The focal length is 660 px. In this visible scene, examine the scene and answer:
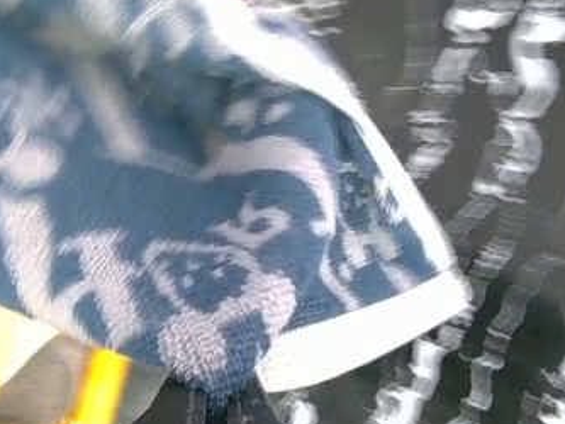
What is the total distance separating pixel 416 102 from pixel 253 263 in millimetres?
269

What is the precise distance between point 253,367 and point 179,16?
0.321 feet

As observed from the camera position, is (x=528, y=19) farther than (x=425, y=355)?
Yes

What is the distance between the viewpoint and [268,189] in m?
0.139

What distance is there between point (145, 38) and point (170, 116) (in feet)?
0.073

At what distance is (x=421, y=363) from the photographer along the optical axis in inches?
14.57

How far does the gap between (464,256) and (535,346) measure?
7.0 cm

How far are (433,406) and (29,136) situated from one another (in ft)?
0.953

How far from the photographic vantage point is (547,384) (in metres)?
0.389

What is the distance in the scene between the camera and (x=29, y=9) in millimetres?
170

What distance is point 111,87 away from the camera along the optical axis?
16.7 centimetres

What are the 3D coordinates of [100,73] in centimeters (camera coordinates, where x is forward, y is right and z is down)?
(16.8, -4.6, -3.5)

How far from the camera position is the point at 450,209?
14.89 inches

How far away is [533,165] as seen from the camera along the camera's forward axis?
39.2 cm

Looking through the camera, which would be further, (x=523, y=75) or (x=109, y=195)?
(x=523, y=75)

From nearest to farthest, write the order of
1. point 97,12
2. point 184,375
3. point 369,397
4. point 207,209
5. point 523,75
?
point 184,375 → point 207,209 → point 97,12 → point 369,397 → point 523,75

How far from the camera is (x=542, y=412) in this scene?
0.388 m

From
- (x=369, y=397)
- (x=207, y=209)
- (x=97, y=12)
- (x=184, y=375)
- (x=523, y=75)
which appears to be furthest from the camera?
(x=523, y=75)

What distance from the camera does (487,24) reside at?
38.8cm

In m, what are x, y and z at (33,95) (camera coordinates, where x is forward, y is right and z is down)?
(0.162, -0.061, -0.028)

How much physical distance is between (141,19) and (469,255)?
10.33 inches

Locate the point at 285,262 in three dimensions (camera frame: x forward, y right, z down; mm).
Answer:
(130, 1, 10)

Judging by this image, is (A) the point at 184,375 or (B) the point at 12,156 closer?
(A) the point at 184,375
